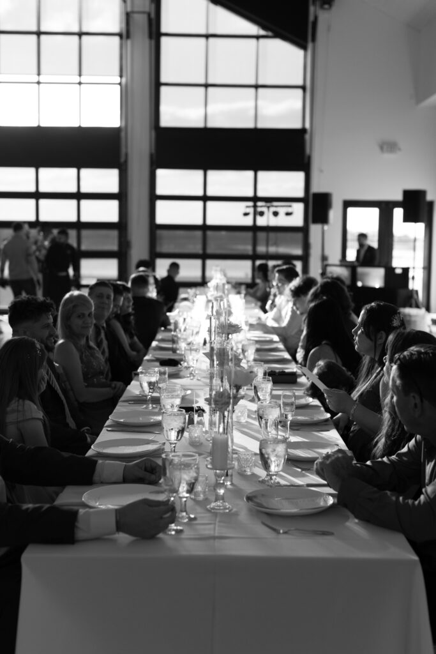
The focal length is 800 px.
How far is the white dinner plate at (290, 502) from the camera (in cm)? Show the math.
Endpoints: (245, 499), (334, 499)
Physical size ≈ 22.6 cm
Apparent size = 334 - 245 = 89 px
Distance = focal length · physical size / apparent size = 800 · 22.6 / 89 = 203.1 cm
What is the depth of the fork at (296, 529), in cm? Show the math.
Endpoints: (262, 525), (333, 535)
Physical size ≈ 16.4 cm
Apparent size = √((333 - 262)² + (535 - 525)²) = 72 px
Distance = focal length · physical size / apparent size = 800 · 16.4 / 72 = 182.2 cm
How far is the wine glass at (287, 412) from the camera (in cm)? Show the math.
Endpoints: (287, 391), (287, 439)
Physical size ≈ 16.0 cm
Apparent size = 439 - 391 = 48 px
Distance = focal length · physical size / apparent size = 800 · 16.0 / 48 = 266.7 cm
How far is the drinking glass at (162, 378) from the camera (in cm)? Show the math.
Endpoints: (160, 366), (160, 392)
Physical size ≈ 10.9 cm
Apparent size = 392 - 366 = 26 px
Distance = focal length · physical size / apparent size = 800 · 10.9 / 26 = 335.4 cm
